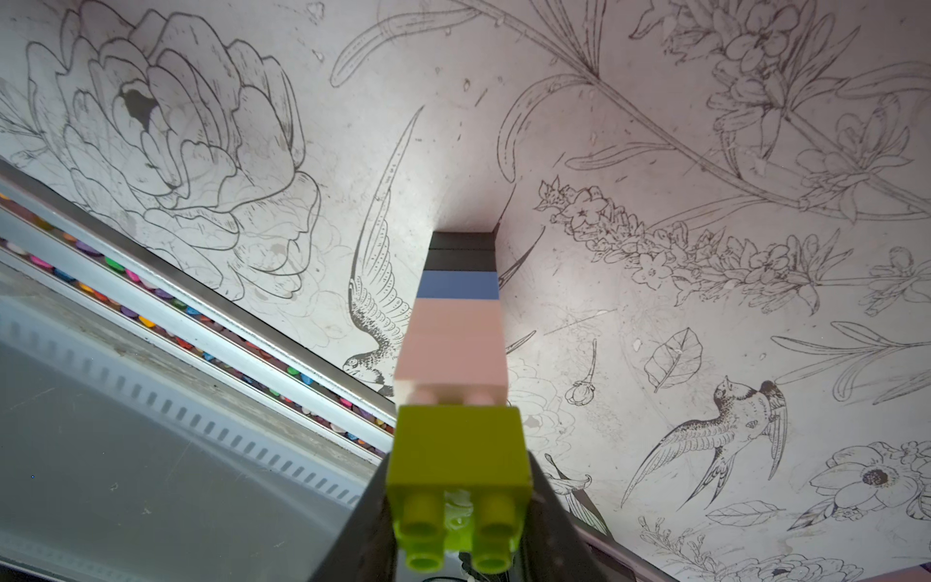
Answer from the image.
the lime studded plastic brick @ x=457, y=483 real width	1.1 inches
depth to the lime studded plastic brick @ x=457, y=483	2.5 inches
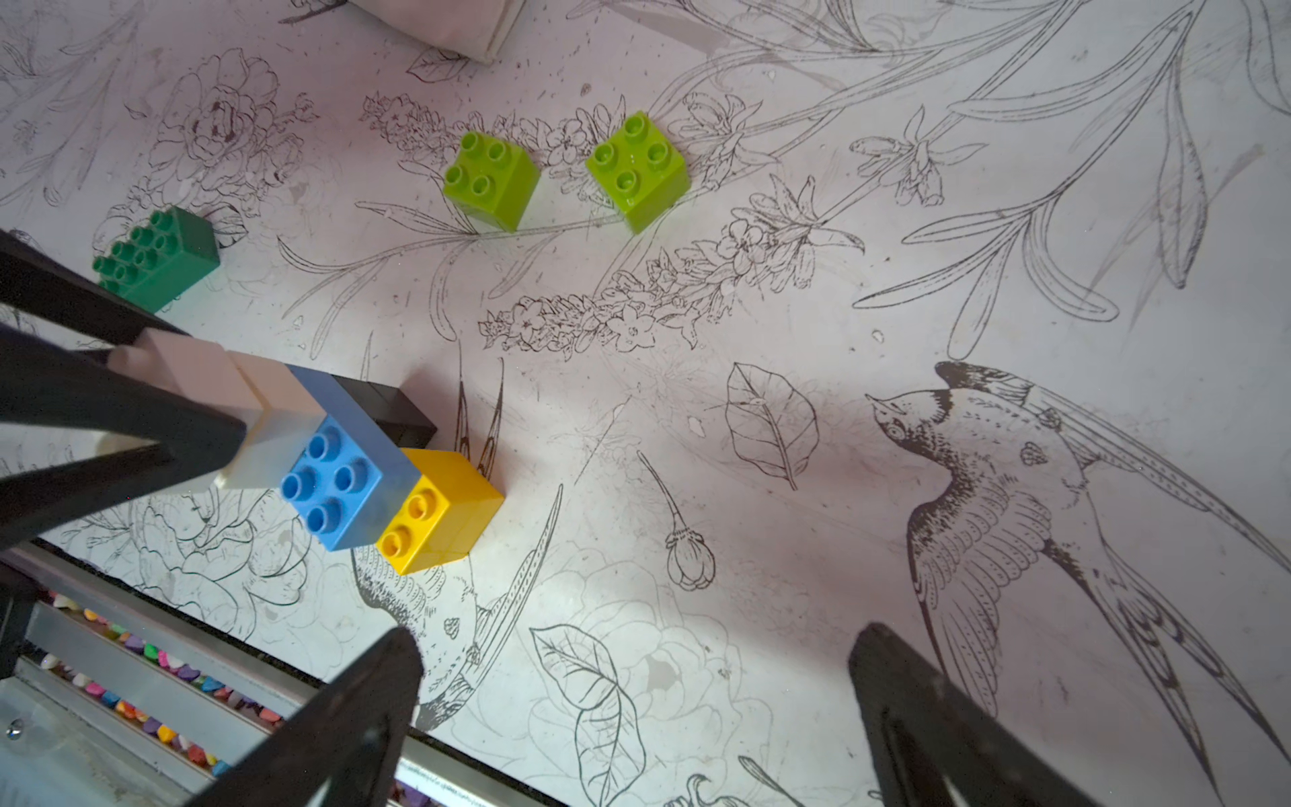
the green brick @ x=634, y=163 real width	1.2 inches
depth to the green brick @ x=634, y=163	7.4 inches
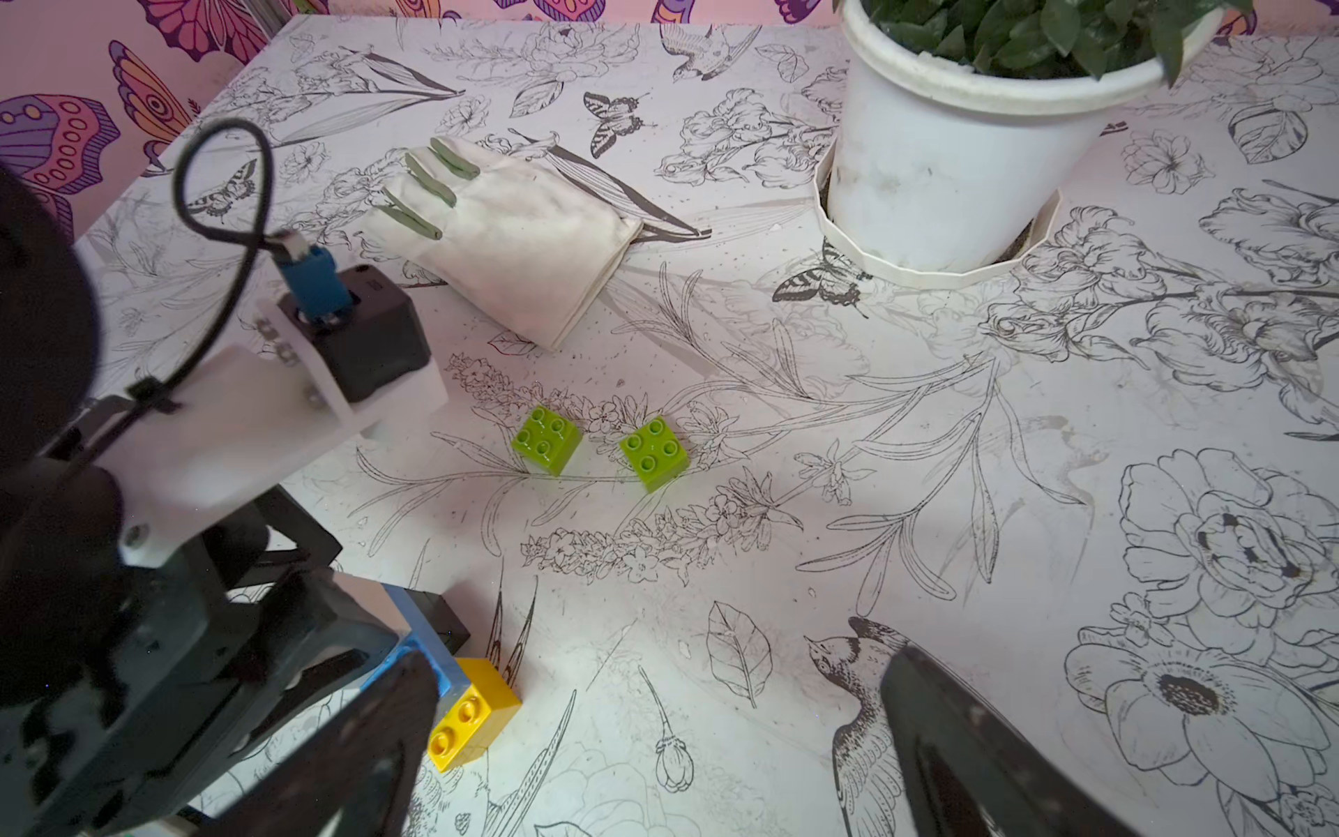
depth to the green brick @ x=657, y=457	11.2 inches
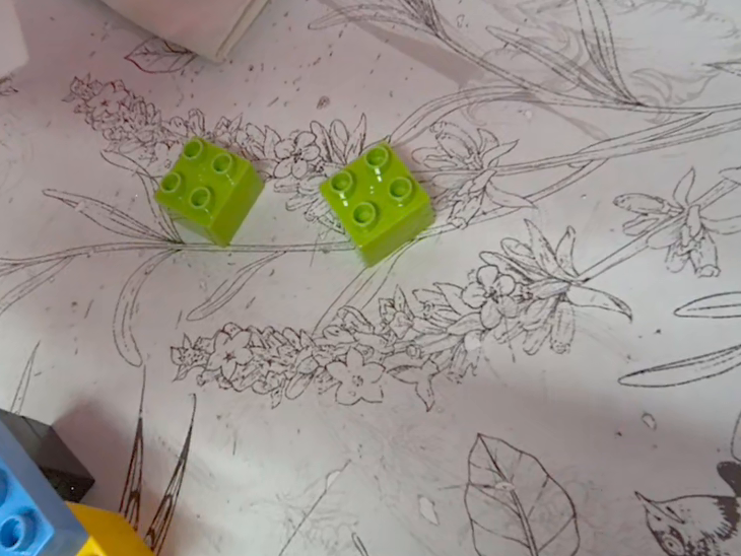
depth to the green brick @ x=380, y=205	10.0 inches
